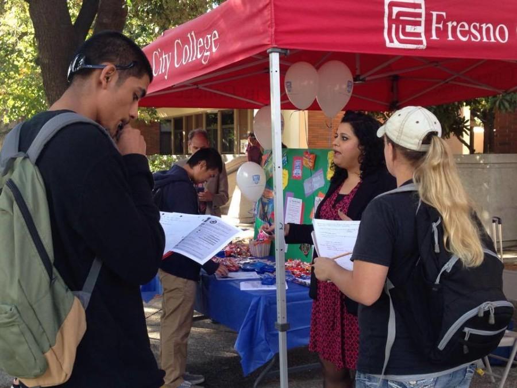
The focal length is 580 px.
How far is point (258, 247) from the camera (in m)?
4.992
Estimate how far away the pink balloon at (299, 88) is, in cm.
463.3
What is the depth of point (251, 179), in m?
4.938
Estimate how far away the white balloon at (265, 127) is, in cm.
521.9
